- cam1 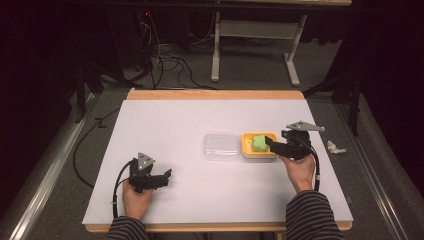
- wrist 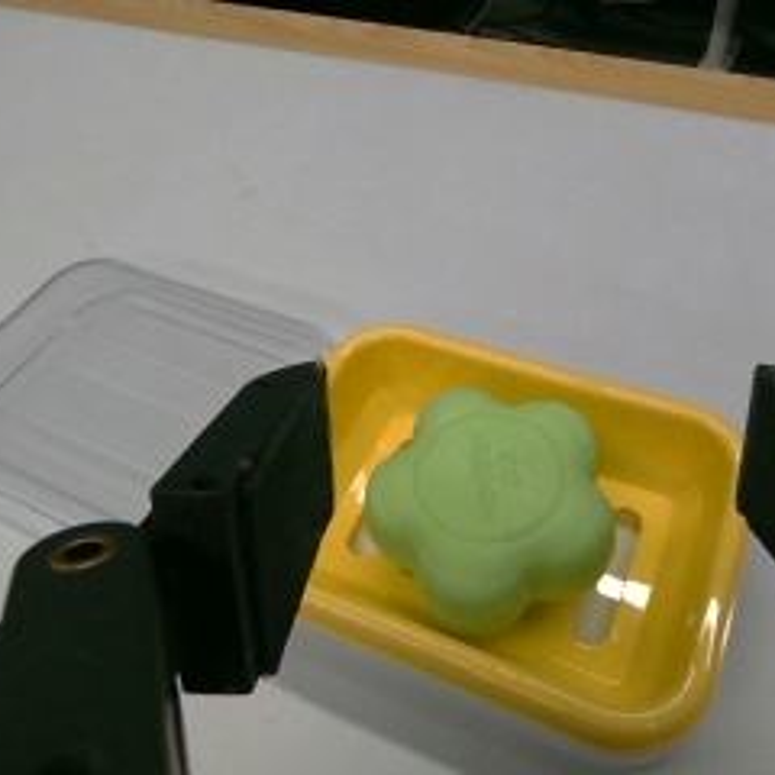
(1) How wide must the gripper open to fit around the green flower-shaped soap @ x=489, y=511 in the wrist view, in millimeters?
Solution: 60 mm
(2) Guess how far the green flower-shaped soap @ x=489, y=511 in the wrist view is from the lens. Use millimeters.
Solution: 172 mm
